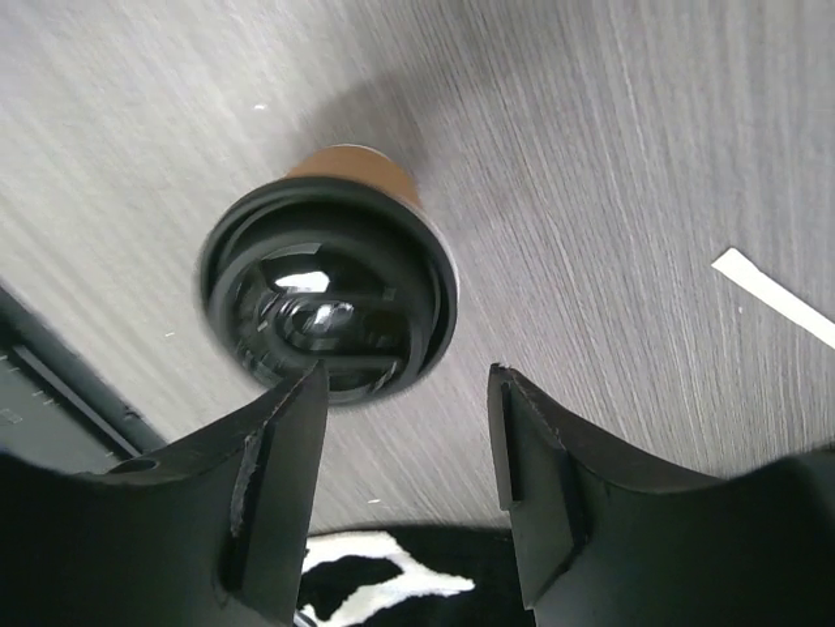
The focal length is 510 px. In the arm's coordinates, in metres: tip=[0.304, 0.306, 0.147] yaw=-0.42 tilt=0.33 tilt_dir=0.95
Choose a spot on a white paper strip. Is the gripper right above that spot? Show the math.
White paper strip: at (732, 264)
Spot straight below the gripper: (407, 343)
Error right in the image ≈ 0.188 m
Error up in the image ≈ -0.031 m (measured parallel to the ground, though from here the point appears above the landing spot)
Image right, in the arm's axes = (cos(yaw), sin(yaw)) = (cos(-0.42), sin(-0.42)) = (0.913, -0.408)
Image up, in the arm's axes = (-sin(yaw), cos(yaw)) = (0.408, 0.913)
Move = error right × image right + error up × image up = 0.188 × (0.913, -0.408) + (-0.031) × (0.408, 0.913) = (0.159, -0.105) m
New position = tip + move = (0.304, 0.306) + (0.159, -0.105) = (0.463, 0.201) m
Distance to move = √(0.159² + (-0.105)²) = 0.191 m
Lined up (within 0.02 m)? 0.191 ≥ 0.02, so no
